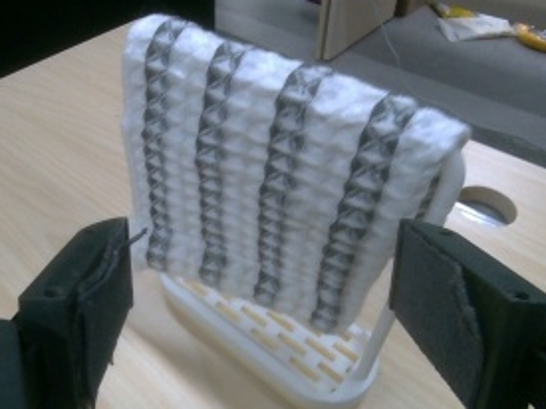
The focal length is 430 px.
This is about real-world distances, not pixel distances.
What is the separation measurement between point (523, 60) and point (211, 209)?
2.034 m

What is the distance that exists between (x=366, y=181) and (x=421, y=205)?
0.020 m

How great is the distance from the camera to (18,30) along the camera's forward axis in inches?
44.82

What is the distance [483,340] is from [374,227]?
97mm

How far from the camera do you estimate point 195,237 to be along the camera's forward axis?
23.7 cm

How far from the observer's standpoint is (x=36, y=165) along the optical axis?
40.9 centimetres

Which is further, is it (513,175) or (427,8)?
(427,8)

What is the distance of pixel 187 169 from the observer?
0.679 ft

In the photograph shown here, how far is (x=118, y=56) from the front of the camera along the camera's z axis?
0.568m

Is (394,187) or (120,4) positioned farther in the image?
(120,4)

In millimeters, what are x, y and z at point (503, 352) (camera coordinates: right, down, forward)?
(36, 23, 71)

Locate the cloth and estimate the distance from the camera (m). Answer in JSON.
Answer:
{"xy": [278, 177], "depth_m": 0.182}

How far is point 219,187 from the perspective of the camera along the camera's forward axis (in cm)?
20.4

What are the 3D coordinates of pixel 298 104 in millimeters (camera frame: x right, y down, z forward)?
(9, -36, 159)

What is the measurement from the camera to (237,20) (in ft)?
6.766

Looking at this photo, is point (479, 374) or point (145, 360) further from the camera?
point (145, 360)

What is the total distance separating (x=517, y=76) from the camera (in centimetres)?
178.4

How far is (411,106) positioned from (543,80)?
1935 millimetres
